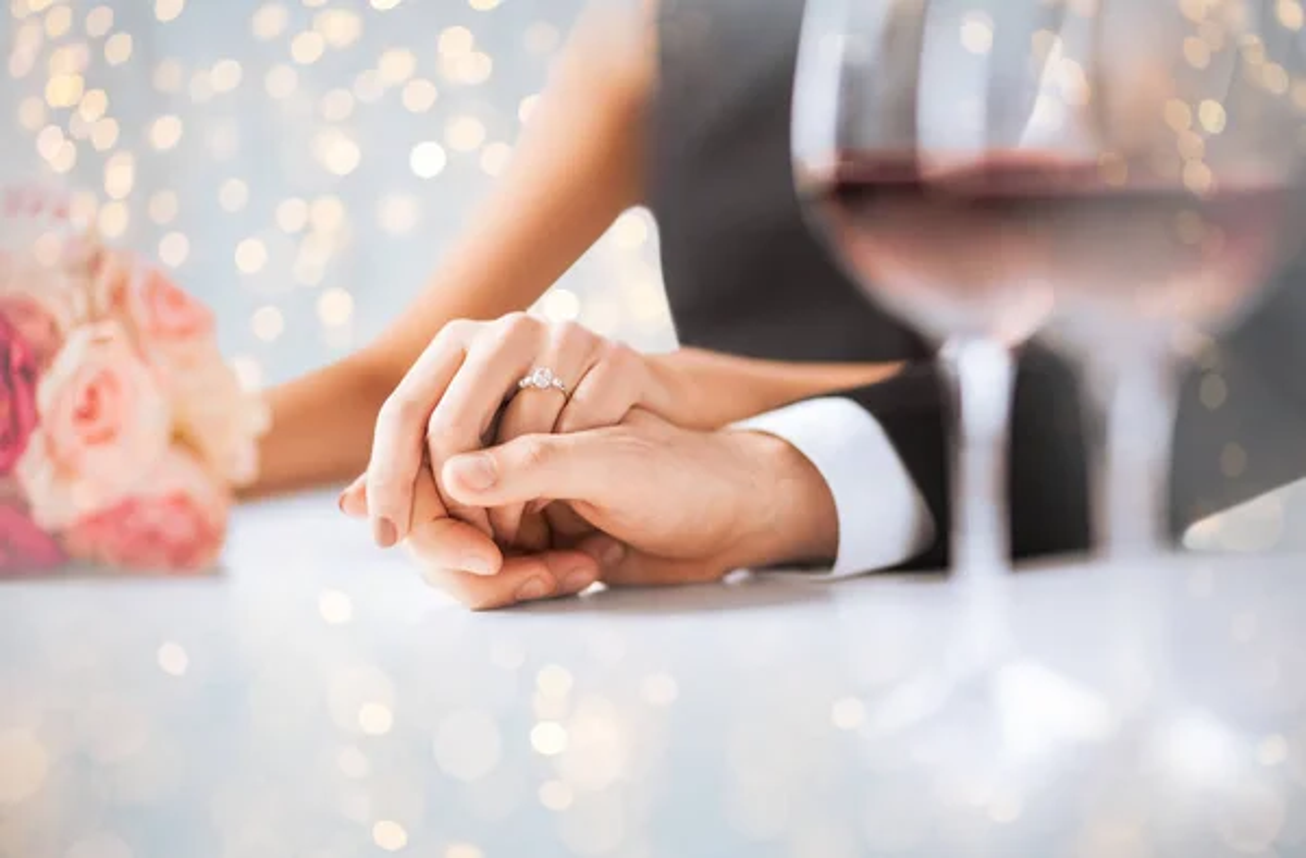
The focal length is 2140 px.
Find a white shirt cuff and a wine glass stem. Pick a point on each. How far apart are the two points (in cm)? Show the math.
White shirt cuff: pixel (856, 482), depth ≈ 70.9 cm
Wine glass stem: pixel (980, 454), depth ≈ 69.5 cm
Difference in the image plane ≈ 4.0 cm
Depth difference = 70.9 − 69.5 = 1.4 cm
Straight-line distance = √(difference in the image plane² + depth difference²) = √(4.0² + 1.4²) = 4.2 cm
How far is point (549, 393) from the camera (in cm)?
66.7
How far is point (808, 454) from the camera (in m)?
0.71
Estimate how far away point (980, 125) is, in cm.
56.7
